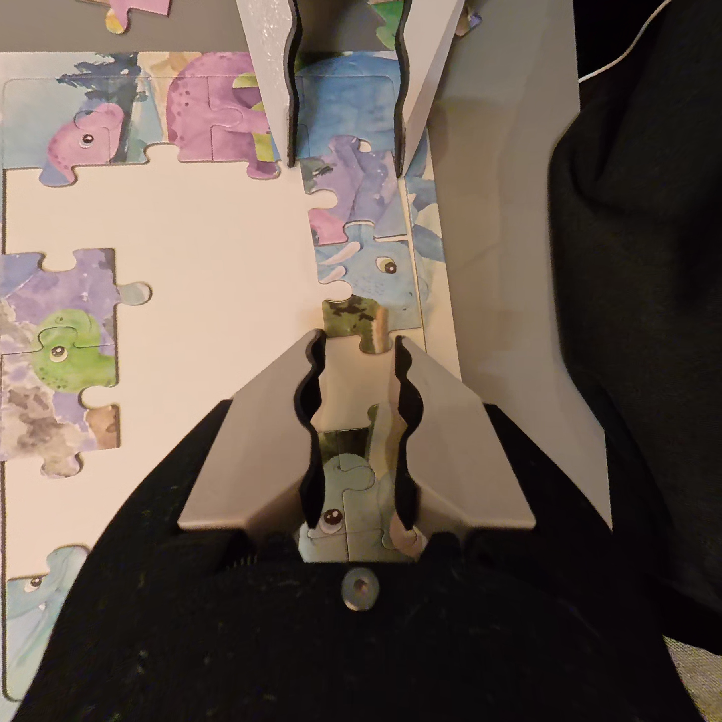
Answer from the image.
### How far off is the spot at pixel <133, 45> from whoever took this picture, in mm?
approx. 168 mm

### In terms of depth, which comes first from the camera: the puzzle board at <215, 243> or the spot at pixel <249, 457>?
the spot at pixel <249, 457>

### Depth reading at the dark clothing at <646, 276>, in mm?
approx. 140 mm

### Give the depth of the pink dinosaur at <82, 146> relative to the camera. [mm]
approx. 158 mm

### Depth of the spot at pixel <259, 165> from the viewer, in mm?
approx. 164 mm

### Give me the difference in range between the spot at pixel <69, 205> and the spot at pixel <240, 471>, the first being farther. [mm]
approx. 82 mm

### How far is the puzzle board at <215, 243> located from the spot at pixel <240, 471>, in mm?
approx. 124 mm

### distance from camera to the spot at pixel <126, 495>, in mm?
approx. 139 mm

